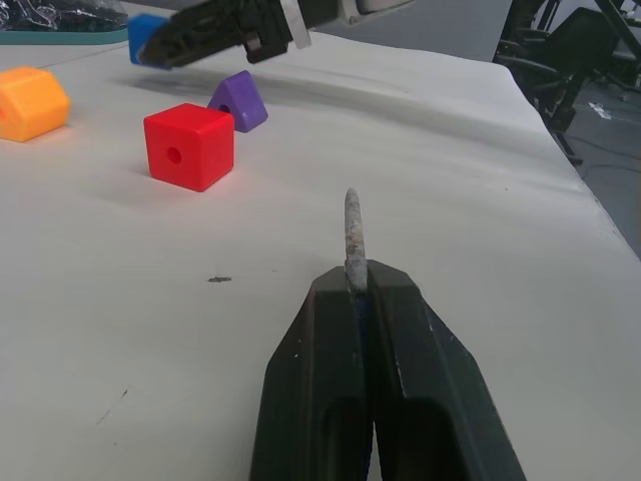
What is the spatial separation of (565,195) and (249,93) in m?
0.20

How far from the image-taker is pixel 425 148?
0.837ft

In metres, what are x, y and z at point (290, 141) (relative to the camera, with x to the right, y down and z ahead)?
(-0.018, -0.059, 0.238)

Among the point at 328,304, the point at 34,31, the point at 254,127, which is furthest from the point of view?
the point at 34,31

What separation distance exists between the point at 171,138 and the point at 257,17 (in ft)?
0.43

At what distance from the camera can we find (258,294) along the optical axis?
0.13m

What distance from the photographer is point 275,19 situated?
0.836 feet

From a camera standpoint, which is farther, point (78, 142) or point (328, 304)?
point (78, 142)

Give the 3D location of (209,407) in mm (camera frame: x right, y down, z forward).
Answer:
(-28, 42, 99)

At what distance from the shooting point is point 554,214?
0.670 ft

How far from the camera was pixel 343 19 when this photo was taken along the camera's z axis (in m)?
0.26

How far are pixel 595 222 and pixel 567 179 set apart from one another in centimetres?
5.1

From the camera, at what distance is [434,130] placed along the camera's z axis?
0.29 m

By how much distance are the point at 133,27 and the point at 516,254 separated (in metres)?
0.28

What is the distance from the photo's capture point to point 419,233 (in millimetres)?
173

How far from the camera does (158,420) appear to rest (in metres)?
0.10

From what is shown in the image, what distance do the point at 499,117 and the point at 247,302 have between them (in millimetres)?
298

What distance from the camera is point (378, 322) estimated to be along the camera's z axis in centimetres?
7.1

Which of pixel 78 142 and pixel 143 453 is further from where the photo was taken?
pixel 78 142

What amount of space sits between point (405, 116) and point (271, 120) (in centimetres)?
10.8

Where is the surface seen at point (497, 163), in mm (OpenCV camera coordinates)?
(113, -48, 251)

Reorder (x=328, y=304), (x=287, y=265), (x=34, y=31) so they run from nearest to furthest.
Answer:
1. (x=328, y=304)
2. (x=287, y=265)
3. (x=34, y=31)
